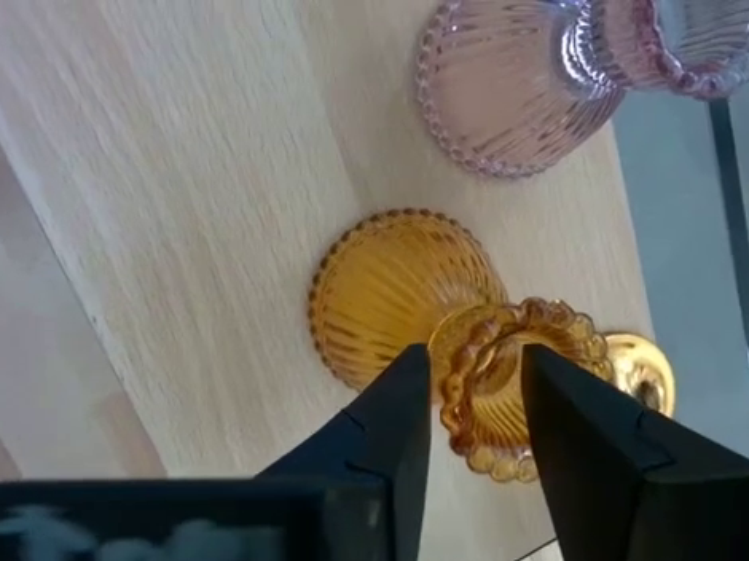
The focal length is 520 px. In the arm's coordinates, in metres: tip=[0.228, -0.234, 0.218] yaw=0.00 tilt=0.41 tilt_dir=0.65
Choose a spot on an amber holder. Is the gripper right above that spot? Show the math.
Amber holder: at (405, 289)
Where the gripper would land: (482, 367)
Gap right in the image ~ -0.002 m
Gap up in the image ~ 0.010 m
Image right, in the arm's axes = (cos(yaw), sin(yaw)) = (cos(0.00), sin(0.00)) = (1.000, 0.000)
Image up, in the arm's axes = (-sin(yaw), cos(yaw)) = (0.000, 1.000)
Move = gap right * image right + gap up * image up = -0.002 * (1.000, 0.000) + 0.010 * (0.000, 1.000) = (-0.002, 0.010) m
Target = tip + move = (0.228, -0.234) + (-0.002, 0.010) = (0.226, -0.224) m
Distance to move = sqrt((-0.002)**2 + 0.010**2) = 0.010 m
Lined up (within 0.02 m)? 0.010 < 0.02, so yes
